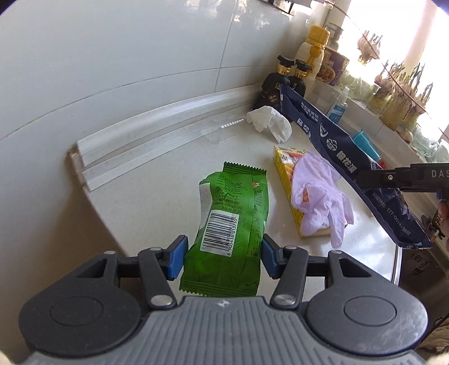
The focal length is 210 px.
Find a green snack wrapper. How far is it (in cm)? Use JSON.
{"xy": [233, 219], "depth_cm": 13.6}
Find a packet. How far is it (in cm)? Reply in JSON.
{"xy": [337, 146], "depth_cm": 19.4}
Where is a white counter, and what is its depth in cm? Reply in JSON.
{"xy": [157, 210], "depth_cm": 23.6}
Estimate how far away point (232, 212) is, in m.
0.139
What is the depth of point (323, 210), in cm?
25.2
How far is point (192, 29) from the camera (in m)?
0.214
